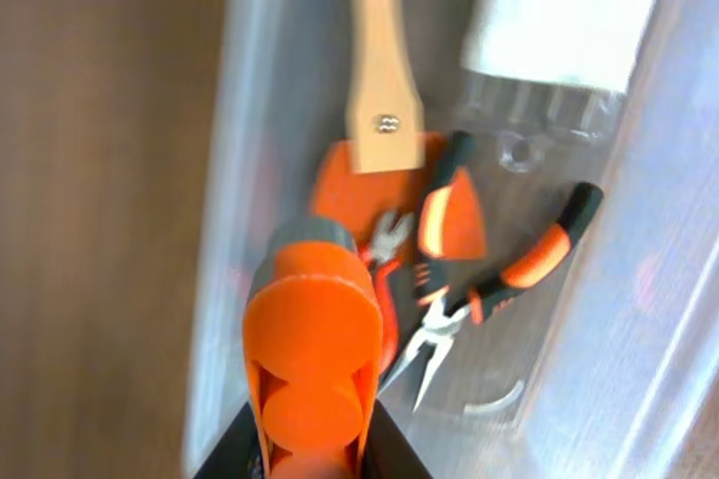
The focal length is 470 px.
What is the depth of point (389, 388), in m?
0.29
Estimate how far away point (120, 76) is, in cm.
27.4
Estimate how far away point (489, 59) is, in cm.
20.8
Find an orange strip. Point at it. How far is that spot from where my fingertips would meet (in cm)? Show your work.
Where the fingertips would meet: pixel (313, 423), depth ≈ 9.5 cm
Orange strip: pixel (533, 266), depth ≈ 24.7 cm
Forward = object depth − fingertip depth = 24.7 − 9.5 = 15.2 cm
Right of the fingertips ≈ 11.6 cm
Down from the fingertips ≈ -2.9 cm
Straight-line distance = √(forward² + right² + down²) = √(15.2² + 11.6² + (-2.9)²) = 19.3 cm
